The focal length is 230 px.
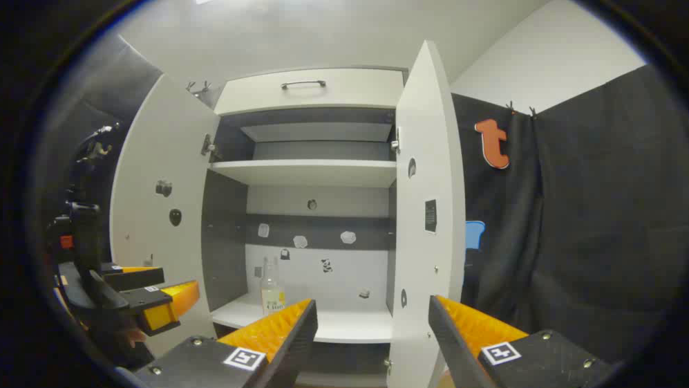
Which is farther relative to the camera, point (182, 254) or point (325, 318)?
point (325, 318)

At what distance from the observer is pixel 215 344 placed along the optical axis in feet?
0.216

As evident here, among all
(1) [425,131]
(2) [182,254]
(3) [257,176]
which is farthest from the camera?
(3) [257,176]

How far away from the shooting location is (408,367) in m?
0.255

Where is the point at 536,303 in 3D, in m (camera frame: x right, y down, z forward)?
(0.891, 0.574, 0.611)

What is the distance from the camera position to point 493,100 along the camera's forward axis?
1267 mm

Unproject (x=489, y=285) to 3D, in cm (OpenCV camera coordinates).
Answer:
(59.9, 42.7, 70.2)

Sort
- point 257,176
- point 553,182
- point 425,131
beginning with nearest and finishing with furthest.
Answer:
1. point 425,131
2. point 257,176
3. point 553,182

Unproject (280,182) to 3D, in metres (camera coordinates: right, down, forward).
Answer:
(-0.198, -0.041, 0.667)

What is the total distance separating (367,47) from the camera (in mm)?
1578

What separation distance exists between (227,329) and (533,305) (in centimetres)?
126.3

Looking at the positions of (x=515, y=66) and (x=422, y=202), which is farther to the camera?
(x=515, y=66)

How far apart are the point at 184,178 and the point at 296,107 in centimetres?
33.3

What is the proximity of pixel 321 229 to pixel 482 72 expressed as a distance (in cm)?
199.1

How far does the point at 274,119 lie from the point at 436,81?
47.9 cm

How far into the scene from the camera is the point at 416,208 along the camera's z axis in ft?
1.044

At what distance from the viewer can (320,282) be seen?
64.2cm

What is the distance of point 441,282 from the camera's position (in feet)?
0.657

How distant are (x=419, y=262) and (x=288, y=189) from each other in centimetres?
52.1

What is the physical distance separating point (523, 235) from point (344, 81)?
38.32 inches

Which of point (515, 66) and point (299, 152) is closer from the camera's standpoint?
point (299, 152)

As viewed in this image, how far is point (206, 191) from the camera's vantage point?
488 mm

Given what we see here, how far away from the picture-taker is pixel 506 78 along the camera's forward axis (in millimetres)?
1111
